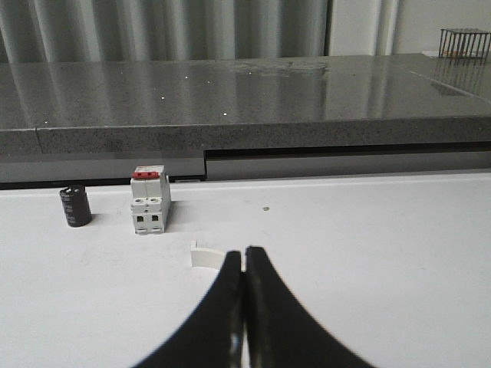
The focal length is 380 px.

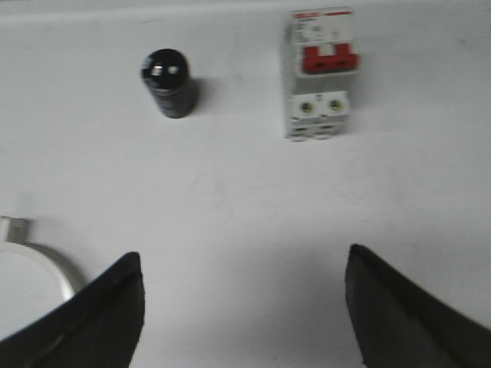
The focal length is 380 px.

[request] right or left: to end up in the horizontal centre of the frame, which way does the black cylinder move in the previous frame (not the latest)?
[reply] Right.
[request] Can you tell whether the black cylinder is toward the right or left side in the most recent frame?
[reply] Left.
